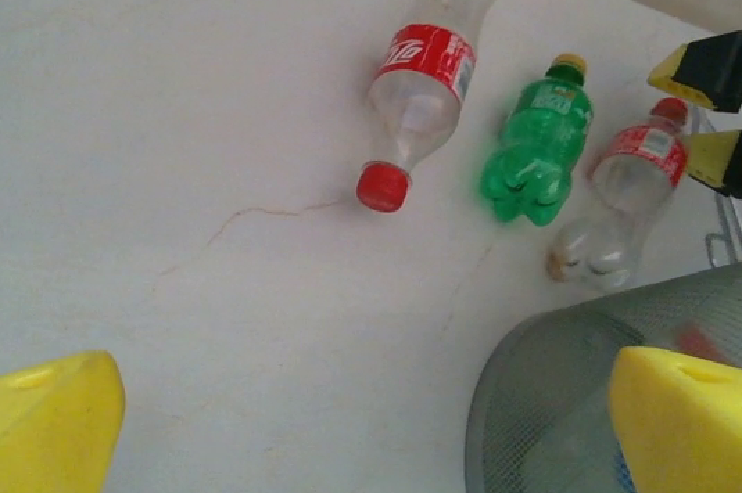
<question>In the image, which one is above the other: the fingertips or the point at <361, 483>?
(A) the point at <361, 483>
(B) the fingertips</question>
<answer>B</answer>
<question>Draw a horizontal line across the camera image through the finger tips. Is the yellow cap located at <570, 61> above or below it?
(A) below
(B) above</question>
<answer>B</answer>
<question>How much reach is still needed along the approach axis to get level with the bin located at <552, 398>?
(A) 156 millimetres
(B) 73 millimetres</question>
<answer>A</answer>
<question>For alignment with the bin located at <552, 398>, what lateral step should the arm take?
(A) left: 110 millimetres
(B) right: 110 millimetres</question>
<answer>B</answer>
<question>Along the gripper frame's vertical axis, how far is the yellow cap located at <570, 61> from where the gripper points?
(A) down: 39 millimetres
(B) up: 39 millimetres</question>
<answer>A</answer>
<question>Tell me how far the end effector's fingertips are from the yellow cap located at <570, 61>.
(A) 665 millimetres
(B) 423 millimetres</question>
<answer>B</answer>
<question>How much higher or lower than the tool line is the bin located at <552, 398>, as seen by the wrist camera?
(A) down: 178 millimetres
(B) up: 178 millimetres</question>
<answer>A</answer>
